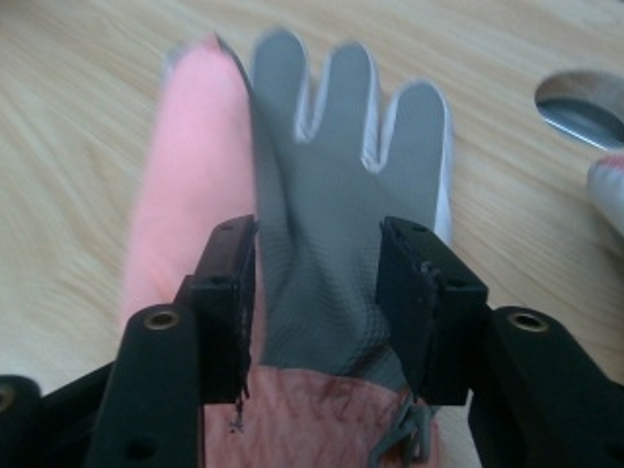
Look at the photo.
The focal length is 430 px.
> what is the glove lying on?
it's lying on a light wood-grain surface.
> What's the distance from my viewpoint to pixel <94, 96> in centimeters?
20.5
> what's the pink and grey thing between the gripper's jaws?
a work glove
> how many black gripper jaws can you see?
there are two black gripper jaws.
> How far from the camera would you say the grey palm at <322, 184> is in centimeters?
12.6
